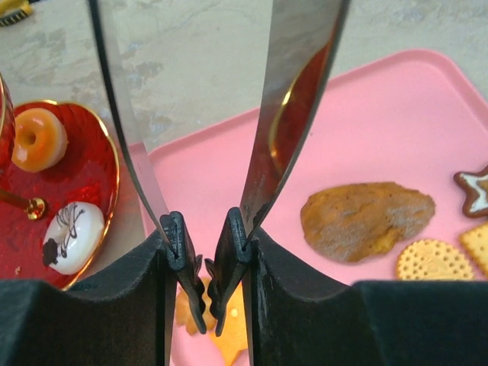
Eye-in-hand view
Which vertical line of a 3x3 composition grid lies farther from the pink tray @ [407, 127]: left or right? left
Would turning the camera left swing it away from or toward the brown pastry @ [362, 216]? away from
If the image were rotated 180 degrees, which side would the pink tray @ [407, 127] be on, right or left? left
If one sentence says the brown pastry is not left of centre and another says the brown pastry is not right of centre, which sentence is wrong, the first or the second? the second
